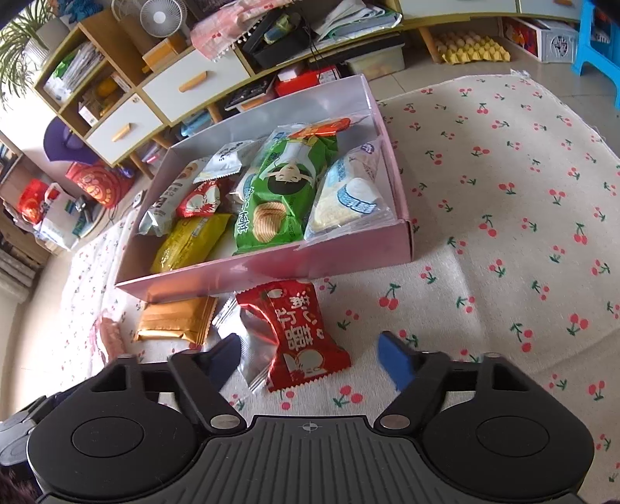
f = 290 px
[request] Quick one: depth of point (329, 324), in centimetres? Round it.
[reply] Approximately 18 cm.
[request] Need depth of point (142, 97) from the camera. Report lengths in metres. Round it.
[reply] Approximately 0.78 m.
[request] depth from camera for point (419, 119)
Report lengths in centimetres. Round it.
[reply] Approximately 24 cm.
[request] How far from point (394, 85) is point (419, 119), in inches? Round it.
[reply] Approximately 30 in.
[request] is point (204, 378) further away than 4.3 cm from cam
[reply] Yes.
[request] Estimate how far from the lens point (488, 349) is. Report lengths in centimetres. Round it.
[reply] Approximately 13 cm.
